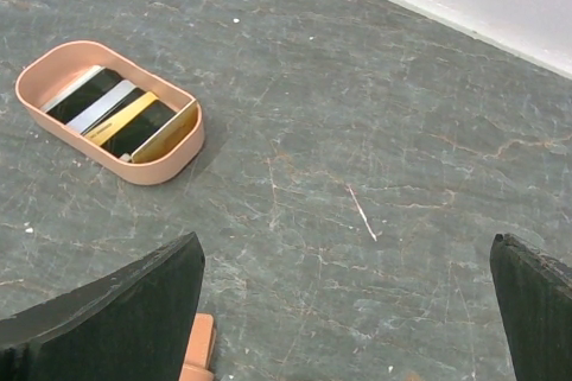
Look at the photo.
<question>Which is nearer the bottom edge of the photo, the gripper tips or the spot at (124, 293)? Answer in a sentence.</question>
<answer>The spot at (124, 293) is nearer the bottom of the photo than the gripper tips.</answer>
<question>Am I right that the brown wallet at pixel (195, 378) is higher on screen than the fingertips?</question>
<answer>No.</answer>
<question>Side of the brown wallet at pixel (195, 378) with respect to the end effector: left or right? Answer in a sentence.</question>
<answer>Relative to my fingers, the brown wallet at pixel (195, 378) is on my left.</answer>
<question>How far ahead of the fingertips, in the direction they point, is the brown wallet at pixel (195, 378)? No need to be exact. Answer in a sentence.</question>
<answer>The remaining forward travel before the fingers are even with the brown wallet at pixel (195, 378) is 0.05 meters.</answer>
